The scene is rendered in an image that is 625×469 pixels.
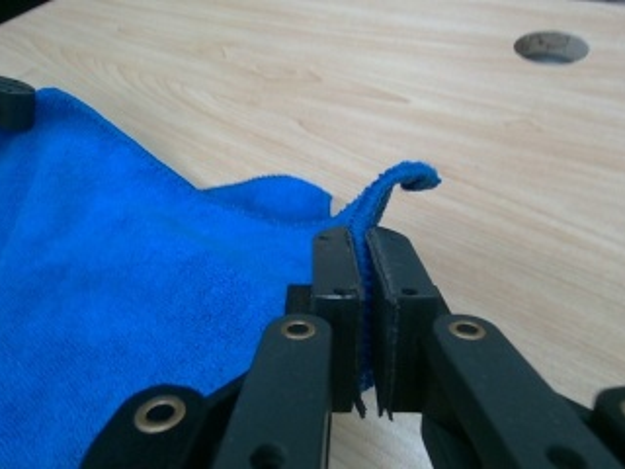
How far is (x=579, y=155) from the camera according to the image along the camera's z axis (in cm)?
23.2

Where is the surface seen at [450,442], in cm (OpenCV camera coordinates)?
(2.1, 3.1, 6.3)

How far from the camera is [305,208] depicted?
21.7 centimetres

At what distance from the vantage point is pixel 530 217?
0.683 ft

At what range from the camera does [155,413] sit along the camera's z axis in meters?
0.056

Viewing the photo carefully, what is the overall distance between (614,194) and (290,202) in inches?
6.47

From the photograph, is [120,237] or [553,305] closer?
[553,305]

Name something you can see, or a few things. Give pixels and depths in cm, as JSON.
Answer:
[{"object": "cloth", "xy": [120, 294], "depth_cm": 17.9}]

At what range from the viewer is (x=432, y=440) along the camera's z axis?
70mm

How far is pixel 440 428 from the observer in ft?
0.222

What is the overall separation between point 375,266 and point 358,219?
0.101 feet

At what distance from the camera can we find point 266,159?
26.6cm

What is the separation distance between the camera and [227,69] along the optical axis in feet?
1.144

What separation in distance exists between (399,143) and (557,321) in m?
0.134

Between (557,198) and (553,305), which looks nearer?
(553,305)

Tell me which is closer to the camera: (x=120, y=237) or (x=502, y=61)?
(x=120, y=237)

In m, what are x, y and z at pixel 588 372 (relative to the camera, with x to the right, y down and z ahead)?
(0.105, 0.052, 0.158)

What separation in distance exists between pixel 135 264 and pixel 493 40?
0.992 feet
